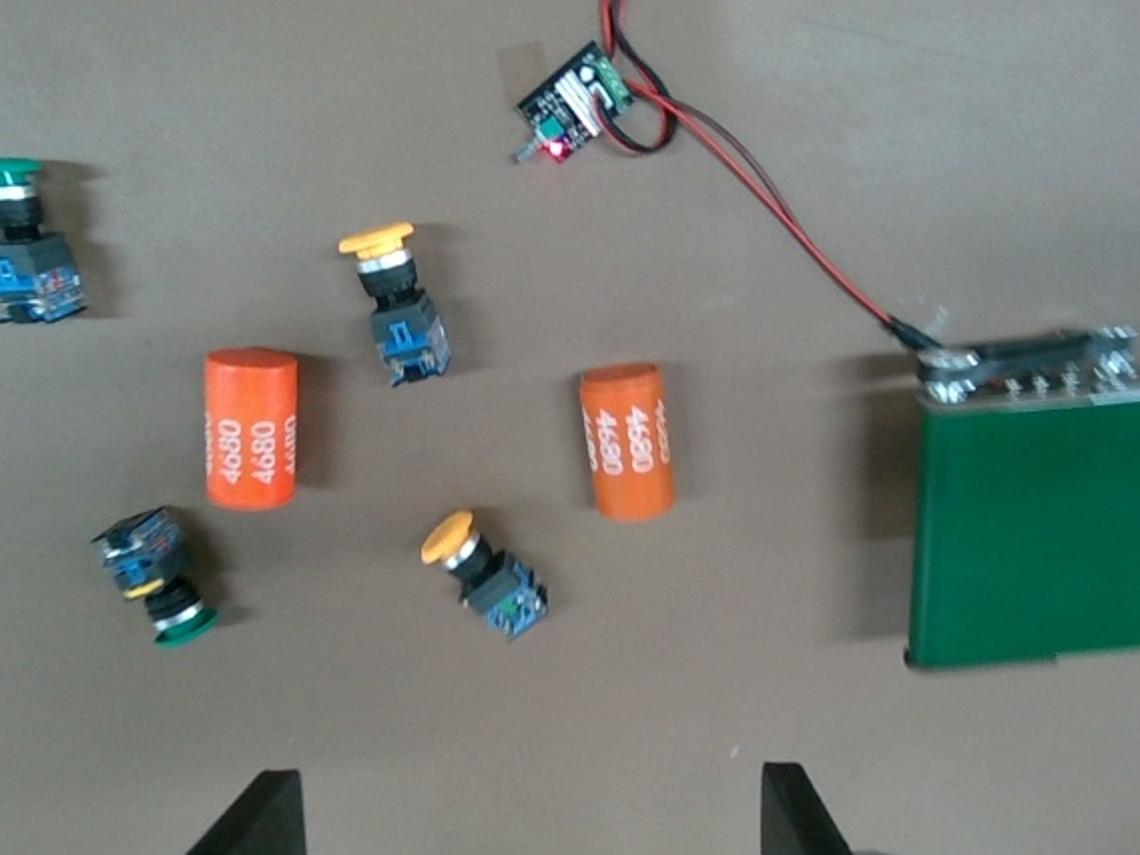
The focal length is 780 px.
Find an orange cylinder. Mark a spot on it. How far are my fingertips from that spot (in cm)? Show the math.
Where the fingertips would meet: at (537, 784), depth ≈ 16.4 cm
Orange cylinder: at (251, 382), depth ≈ 40.2 cm
Ahead = object depth − fingertip depth = 40.2 − 16.4 = 23.8 cm
Right of the fingertips ≈ -16.3 cm
Down from the fingertips ≈ -11.8 cm
Straight-line distance = √(ahead² + right² + down²) = √(23.8² + (-16.3)² + (-11.8)²) = 31.2 cm
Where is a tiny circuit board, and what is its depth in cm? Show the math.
Location: (560, 111)
Opposite edges: (516, 156), (614, 71)
Span in pixels = √((614 − 516)² + (156 − 71)²) = 130 px
True span ≈ 6.4 cm
Distance = focal length × true span ÷ span in pixels = 780 × 6.4 ÷ 130 = 38.4 cm
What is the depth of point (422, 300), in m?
0.403
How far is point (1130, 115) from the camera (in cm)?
39.9
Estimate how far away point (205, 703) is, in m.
0.517
